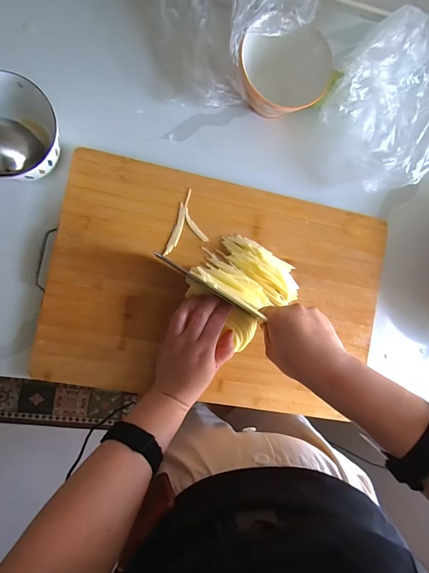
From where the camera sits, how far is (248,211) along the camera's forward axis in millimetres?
460

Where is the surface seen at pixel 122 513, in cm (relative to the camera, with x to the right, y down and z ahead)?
(-8.7, 21.4, 29.3)

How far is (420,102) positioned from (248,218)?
26.4cm

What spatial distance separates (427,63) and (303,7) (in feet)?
0.546

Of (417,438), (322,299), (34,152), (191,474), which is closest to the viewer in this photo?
(417,438)

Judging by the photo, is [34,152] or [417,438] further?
[34,152]

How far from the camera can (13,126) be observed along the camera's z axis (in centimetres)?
39.4

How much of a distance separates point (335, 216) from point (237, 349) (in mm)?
254

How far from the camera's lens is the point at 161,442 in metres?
0.359

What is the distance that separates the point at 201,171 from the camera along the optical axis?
507 millimetres

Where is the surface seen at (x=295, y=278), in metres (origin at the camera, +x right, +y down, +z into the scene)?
(0.123, -0.013, 0.471)

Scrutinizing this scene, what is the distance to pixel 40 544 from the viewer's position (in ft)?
0.781

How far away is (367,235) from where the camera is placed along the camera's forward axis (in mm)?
484

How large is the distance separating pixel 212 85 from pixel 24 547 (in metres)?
0.539

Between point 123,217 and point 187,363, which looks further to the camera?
point 123,217

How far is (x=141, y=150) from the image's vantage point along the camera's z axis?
47.1 centimetres

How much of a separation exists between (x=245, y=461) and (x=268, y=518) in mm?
75

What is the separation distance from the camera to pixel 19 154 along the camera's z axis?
1.274ft

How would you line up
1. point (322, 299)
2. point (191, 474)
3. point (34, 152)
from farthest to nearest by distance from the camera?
1. point (322, 299)
2. point (34, 152)
3. point (191, 474)

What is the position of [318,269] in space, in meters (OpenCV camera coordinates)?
(0.159, -0.026, 0.473)

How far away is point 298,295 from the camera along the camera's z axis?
46.8cm

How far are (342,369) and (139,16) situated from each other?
1.812 ft

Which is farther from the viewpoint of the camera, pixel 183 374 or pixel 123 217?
pixel 123 217
